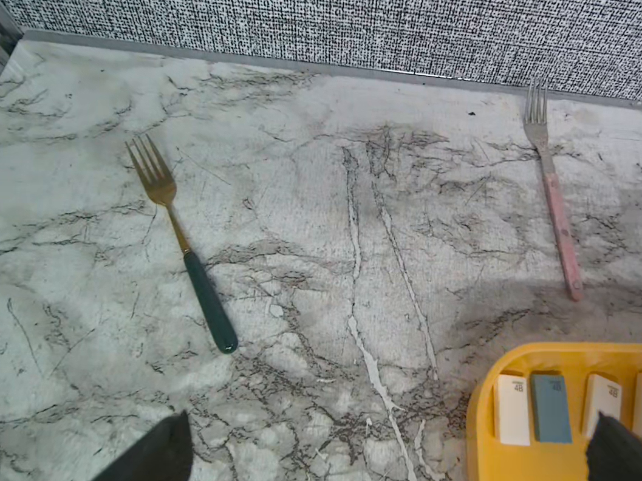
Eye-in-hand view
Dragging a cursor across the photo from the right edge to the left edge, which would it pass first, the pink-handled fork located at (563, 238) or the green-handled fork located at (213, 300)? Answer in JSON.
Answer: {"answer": "the pink-handled fork"}
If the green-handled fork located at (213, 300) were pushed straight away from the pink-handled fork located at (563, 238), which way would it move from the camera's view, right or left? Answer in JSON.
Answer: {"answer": "left"}
